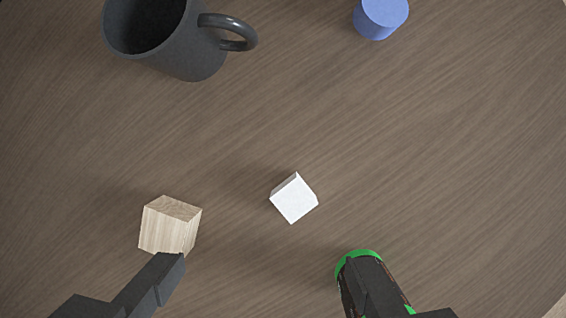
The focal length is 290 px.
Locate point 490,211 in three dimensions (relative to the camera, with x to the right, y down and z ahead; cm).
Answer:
(24.1, 6.1, 27.0)

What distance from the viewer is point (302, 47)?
25.7 cm

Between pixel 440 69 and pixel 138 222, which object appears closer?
pixel 440 69

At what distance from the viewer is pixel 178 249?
23.7 centimetres

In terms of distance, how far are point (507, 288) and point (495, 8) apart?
1.190ft

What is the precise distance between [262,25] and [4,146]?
40.1 cm

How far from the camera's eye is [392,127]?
0.863 ft

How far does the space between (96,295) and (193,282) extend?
0.16 metres

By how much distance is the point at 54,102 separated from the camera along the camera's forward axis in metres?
0.27

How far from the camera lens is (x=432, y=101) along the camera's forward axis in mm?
259

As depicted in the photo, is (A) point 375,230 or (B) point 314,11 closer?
(B) point 314,11

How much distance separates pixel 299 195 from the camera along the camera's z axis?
243mm

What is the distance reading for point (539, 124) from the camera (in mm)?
256

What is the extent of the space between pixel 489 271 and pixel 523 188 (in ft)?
0.37

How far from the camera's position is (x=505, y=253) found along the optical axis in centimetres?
27.6

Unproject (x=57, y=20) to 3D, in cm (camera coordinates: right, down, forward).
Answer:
(-28.9, -17.7, 25.7)
